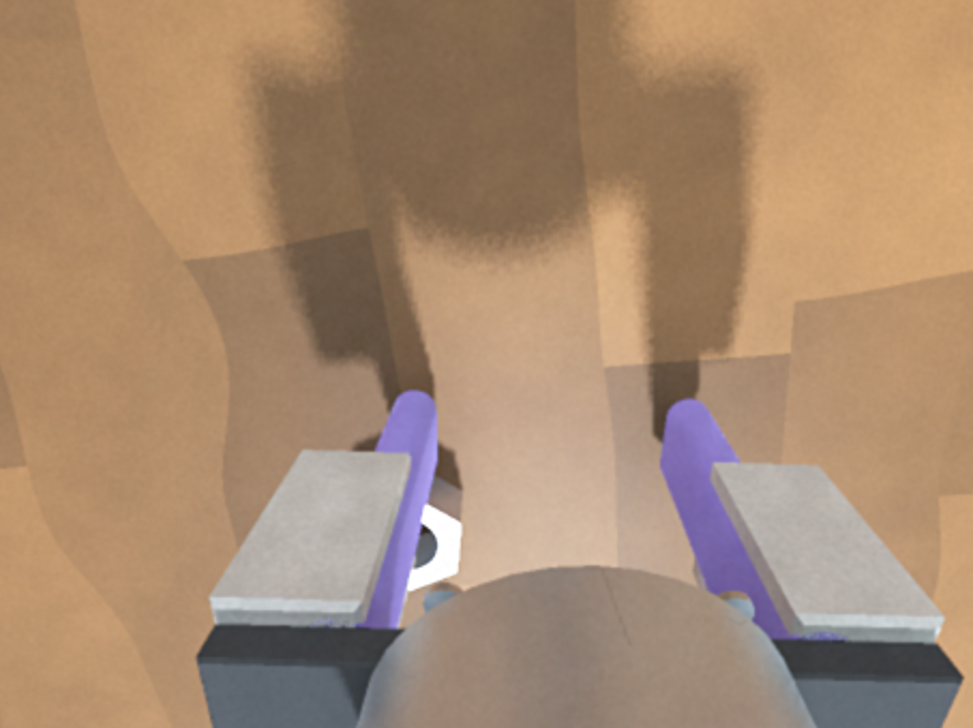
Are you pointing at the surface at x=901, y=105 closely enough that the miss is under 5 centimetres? No.
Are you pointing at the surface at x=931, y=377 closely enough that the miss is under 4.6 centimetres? No.
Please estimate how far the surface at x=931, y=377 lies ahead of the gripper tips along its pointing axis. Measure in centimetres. I'd say 0.9 centimetres.
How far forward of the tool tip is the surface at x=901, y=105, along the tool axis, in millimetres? The surface at x=901, y=105: 9 millimetres.
